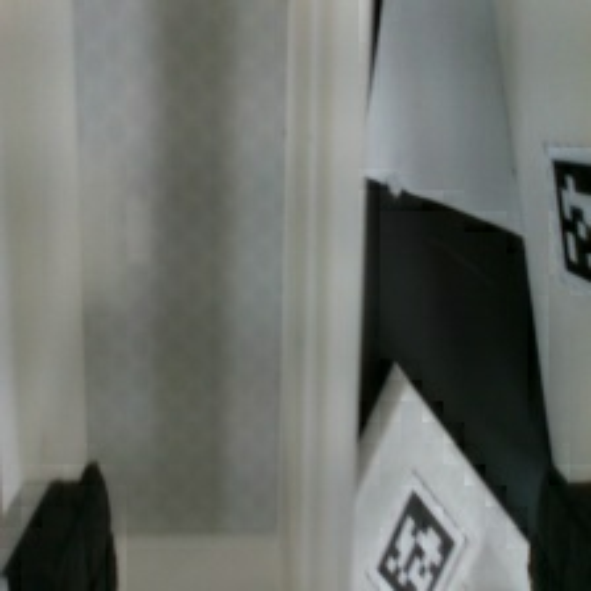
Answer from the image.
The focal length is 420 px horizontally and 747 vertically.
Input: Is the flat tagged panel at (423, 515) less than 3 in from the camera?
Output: No
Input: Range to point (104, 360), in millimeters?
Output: 135 mm
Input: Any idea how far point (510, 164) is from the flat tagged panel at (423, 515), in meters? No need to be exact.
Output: 0.07 m
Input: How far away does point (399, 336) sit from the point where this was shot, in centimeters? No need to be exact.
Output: 14 cm
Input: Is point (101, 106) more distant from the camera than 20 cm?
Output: No
